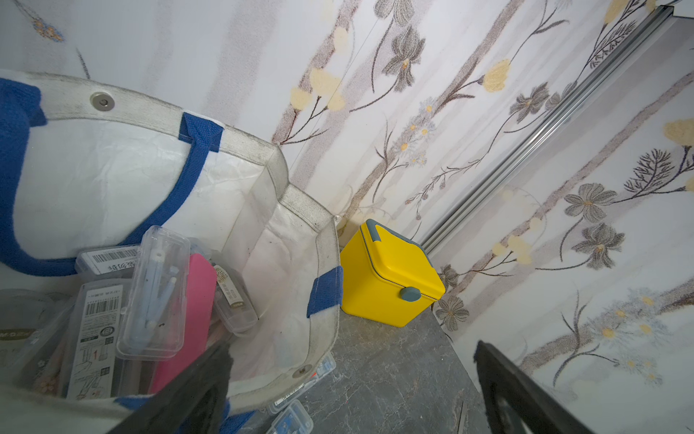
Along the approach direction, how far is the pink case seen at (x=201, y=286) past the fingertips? 6 in
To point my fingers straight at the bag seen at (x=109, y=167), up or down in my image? Up
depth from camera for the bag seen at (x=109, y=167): 9 in
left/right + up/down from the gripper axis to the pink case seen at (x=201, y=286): 7 in to the left / 4 in down
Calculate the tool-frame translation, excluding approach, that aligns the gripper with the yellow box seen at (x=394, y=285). 3 in to the right / 10 in down
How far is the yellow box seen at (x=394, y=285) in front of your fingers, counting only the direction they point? 12 in
